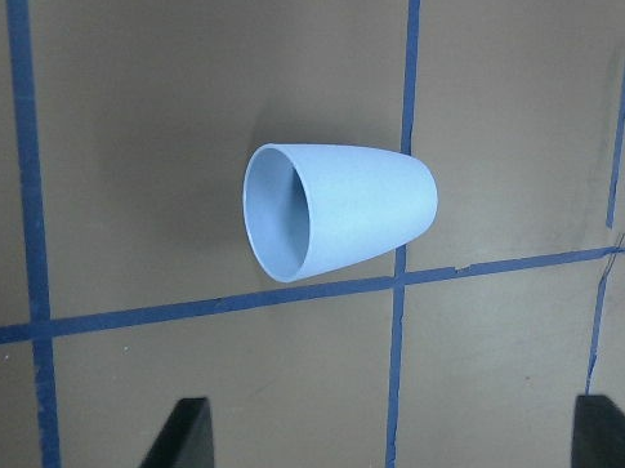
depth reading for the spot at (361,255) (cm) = 35.5
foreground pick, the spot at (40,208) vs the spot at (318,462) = spot at (40,208)
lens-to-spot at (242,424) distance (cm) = 40.7
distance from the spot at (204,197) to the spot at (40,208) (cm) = 8.9
